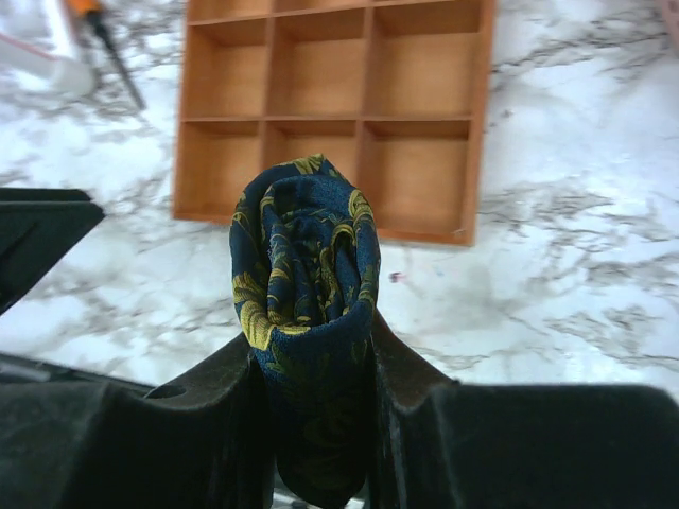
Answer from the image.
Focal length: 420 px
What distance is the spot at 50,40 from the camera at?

About 48.9 centimetres.

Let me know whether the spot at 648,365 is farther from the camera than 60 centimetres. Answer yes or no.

No.

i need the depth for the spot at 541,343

About 31.8 centimetres.

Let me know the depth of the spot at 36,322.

About 51.0 centimetres.

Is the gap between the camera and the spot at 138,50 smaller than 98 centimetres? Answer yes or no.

Yes.

